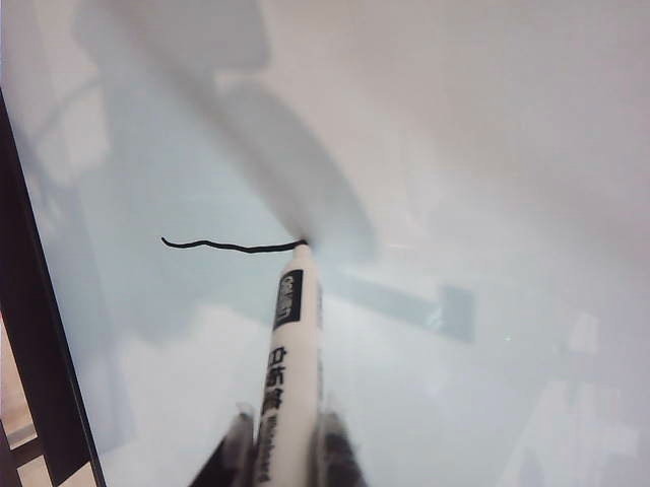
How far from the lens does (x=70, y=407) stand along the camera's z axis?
0.370 m

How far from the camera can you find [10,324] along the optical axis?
33.9 cm

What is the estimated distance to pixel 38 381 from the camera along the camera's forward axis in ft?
1.163

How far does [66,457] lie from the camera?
1.207ft

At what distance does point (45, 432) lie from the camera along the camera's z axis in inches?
14.12
